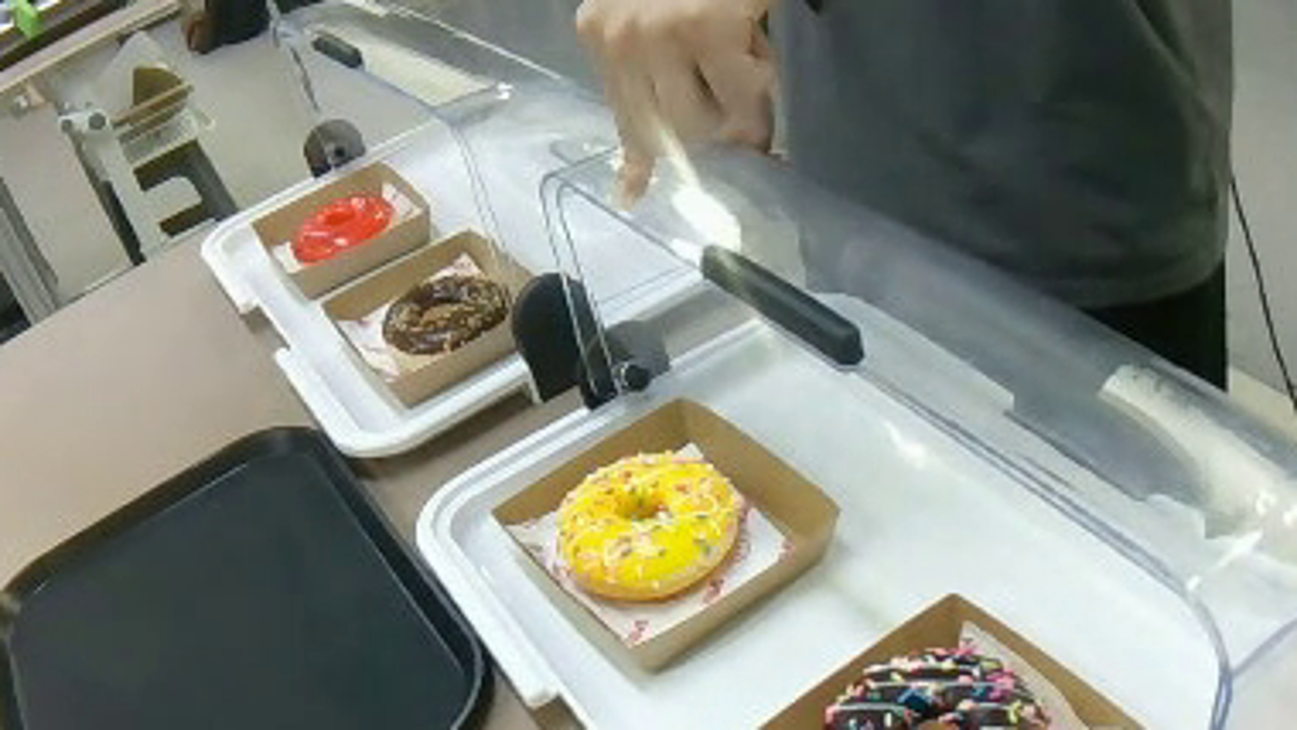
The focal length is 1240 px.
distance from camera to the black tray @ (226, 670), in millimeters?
Around 649 mm.
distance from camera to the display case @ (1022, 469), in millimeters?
Around 351 mm.
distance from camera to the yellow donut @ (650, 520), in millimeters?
Around 598 mm.
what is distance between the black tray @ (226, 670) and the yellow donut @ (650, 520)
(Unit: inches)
About 9.9 in.
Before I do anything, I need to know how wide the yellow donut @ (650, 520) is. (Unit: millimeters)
89 mm wide.
